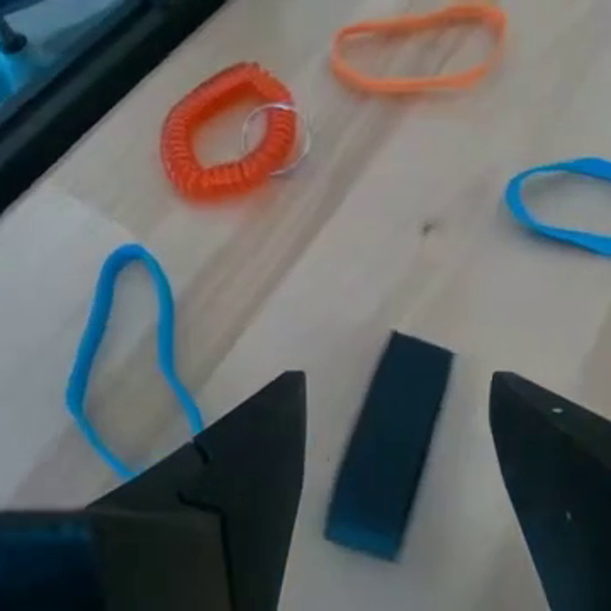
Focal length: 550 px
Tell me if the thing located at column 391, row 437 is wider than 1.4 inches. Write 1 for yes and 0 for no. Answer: 0
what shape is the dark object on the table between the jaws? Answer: It's a plain rectangular block.
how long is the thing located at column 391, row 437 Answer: Probably 2 inches.
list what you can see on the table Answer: An orange coil with a metal ring, an orange band, a blue band, a blue loop of cord and a dark block, with part of a dark-edged object in the top left corner.
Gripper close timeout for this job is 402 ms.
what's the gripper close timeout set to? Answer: The gripper close timeout is 402 ms.
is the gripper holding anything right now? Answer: No, nothing between the jaws
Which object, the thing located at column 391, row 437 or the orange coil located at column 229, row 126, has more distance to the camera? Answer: The orange coil is deeper.
